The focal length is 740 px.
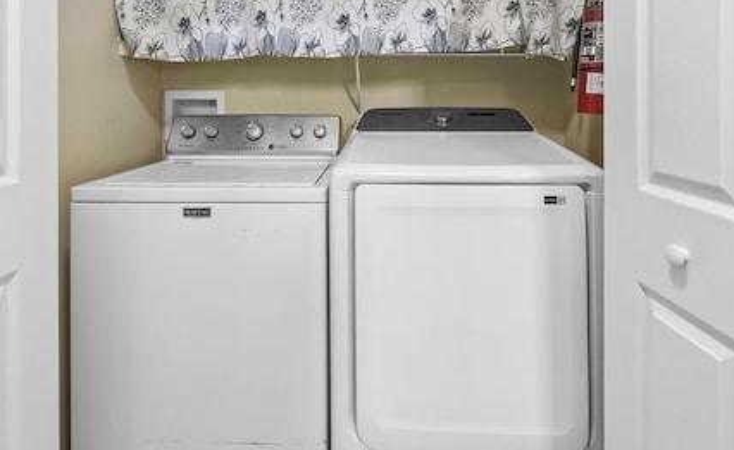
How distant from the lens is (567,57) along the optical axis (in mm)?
2523

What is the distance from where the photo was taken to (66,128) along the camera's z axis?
2.02 m

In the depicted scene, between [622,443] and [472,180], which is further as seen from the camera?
[472,180]

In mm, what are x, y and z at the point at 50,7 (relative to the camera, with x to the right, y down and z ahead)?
(-605, -416, 1404)

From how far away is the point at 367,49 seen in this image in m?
2.53

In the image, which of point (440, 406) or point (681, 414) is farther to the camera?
point (440, 406)

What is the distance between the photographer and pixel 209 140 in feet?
8.66

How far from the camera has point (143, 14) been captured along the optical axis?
248cm

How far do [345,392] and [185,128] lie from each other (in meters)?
1.26

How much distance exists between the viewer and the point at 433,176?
1.75 meters

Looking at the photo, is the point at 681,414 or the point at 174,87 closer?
the point at 681,414

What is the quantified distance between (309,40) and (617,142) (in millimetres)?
1418

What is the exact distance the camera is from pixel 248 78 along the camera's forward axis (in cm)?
281

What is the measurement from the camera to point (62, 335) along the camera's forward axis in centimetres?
206

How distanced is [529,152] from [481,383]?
0.66 m

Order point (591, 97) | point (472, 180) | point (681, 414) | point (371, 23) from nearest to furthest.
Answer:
point (681, 414), point (472, 180), point (591, 97), point (371, 23)

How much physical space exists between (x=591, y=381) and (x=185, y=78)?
1.88m

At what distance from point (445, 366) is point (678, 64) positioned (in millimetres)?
928

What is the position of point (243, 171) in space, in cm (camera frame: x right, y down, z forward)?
(-37, -16, 223)

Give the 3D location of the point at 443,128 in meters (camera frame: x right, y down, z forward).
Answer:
(0.27, -0.33, 2.54)

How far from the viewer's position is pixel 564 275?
1.75 meters

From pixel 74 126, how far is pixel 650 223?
62.0 inches

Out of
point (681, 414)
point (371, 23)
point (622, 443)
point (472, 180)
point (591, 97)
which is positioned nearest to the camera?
point (681, 414)
